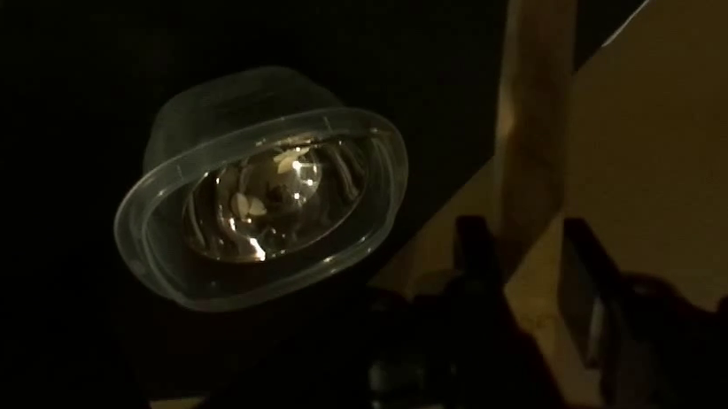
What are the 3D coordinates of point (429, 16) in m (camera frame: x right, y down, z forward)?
(0.044, -0.126, 0.432)

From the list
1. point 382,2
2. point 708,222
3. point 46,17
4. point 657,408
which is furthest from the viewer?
point 708,222

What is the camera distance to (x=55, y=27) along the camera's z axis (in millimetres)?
340

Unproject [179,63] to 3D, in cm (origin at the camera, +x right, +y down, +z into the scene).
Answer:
(-10.8, -8.3, 38.6)

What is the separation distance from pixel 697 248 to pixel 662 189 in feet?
0.167

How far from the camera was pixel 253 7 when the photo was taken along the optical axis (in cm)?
37.5

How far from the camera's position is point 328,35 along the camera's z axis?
411 mm

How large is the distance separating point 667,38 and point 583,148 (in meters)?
0.106

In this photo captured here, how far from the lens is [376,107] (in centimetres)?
48.1

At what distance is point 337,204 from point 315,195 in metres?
0.017

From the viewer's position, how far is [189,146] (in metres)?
0.342

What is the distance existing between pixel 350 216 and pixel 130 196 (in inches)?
5.89

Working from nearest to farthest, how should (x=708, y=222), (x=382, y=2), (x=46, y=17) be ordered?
(x=46, y=17), (x=382, y=2), (x=708, y=222)

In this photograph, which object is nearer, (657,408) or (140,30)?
(657,408)

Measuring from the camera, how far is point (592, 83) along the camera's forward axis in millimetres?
531

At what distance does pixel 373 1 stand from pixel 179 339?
38.7 cm

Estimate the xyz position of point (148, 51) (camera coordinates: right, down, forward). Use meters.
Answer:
(-0.121, -0.086, 0.371)

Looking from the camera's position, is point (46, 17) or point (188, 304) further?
point (188, 304)

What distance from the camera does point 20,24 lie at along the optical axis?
333 millimetres

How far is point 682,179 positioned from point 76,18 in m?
0.417

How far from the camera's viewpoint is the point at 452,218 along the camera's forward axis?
62.3 cm

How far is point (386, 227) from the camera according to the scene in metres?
0.441

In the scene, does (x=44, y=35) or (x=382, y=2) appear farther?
(x=382, y=2)
